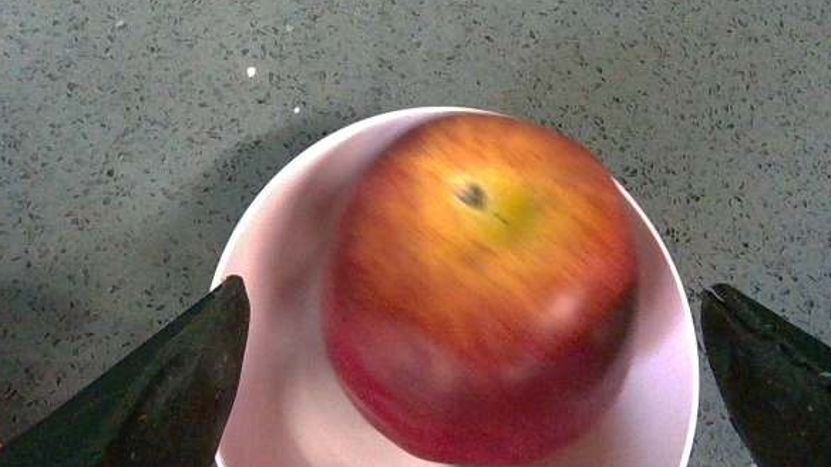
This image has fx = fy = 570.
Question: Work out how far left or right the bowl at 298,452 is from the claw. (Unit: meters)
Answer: I'd say 0.039 m to the left.

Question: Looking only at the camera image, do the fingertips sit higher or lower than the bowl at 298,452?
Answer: In the camera image, the fingertips appear higher than the bowl at 298,452.

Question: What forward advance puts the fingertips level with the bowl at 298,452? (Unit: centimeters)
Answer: The bowl at 298,452: 1.0 cm.

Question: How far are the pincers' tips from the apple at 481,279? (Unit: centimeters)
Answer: Estimated at 0.5 cm.

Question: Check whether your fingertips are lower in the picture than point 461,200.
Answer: Yes.

